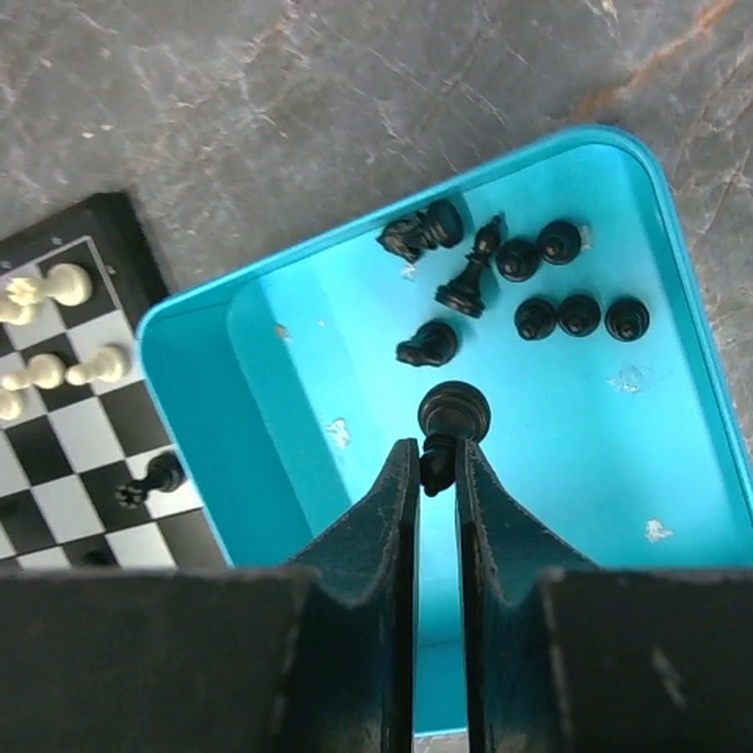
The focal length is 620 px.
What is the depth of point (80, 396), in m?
0.28
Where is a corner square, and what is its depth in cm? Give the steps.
Pixel: (137, 424)
Edges: (120, 387), (148, 450)
Span in pixels = sqrt((148 - 120)^2 + (450 - 387)^2) = 69 px
Physical span ≈ 3.1 cm
Depth = focal length * physical span / span in pixels = 620 * 3.1 / 69 = 27.9 cm
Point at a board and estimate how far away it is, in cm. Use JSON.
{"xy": [38, 474], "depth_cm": 29.8}
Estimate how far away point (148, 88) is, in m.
0.25
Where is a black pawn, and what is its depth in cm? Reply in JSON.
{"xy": [433, 345], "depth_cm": 22.8}
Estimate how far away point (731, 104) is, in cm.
20.1
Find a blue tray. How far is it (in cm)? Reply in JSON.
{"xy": [614, 438], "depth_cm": 23.8}
